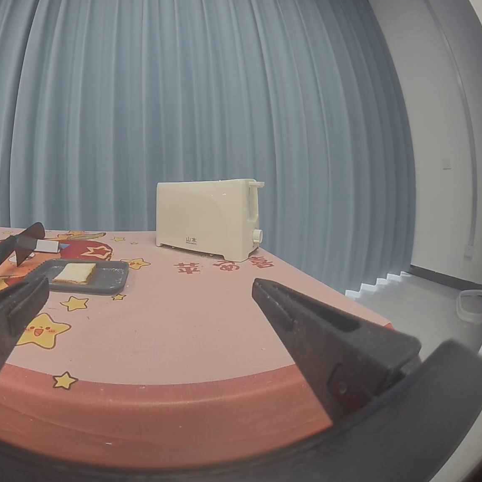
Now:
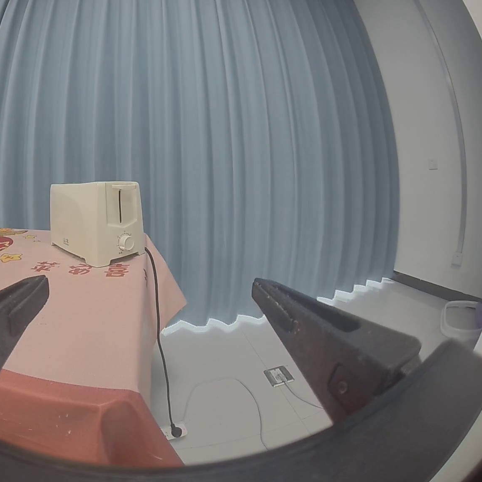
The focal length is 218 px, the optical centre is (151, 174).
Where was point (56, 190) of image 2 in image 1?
[168, 188]
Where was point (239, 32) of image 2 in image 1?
[275, 37]
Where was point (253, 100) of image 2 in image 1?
[291, 103]
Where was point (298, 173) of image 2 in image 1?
[332, 172]
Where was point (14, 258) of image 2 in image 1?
[141, 264]
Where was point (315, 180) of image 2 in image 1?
[346, 178]
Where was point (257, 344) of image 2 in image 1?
hidden
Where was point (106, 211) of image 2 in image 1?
[246, 207]
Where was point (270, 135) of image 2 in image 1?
[307, 136]
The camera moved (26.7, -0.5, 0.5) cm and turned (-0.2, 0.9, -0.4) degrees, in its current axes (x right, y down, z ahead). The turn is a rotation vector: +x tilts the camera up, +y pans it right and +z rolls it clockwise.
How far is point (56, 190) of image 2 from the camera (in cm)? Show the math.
In image 1: (168, 188)
Lens distortion: too large to triangulate
Estimated depth ≈ 50.3 cm
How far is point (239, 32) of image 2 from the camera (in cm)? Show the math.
In image 1: (275, 37)
Lens distortion: too large to triangulate
Estimated depth ≈ 127.4 cm
